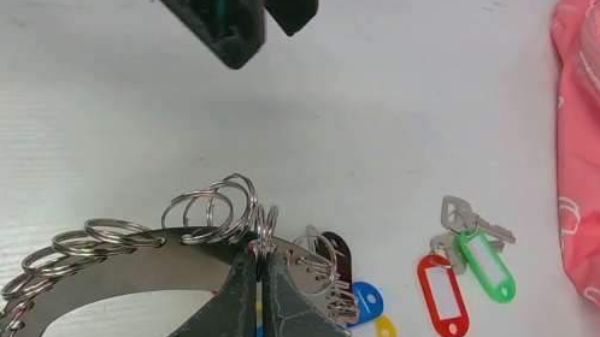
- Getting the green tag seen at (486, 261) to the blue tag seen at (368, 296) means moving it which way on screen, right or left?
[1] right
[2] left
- 2
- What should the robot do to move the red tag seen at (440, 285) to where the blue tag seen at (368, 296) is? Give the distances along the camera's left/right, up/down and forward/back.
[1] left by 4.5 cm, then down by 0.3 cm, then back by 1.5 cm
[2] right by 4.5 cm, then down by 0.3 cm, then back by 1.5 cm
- 1
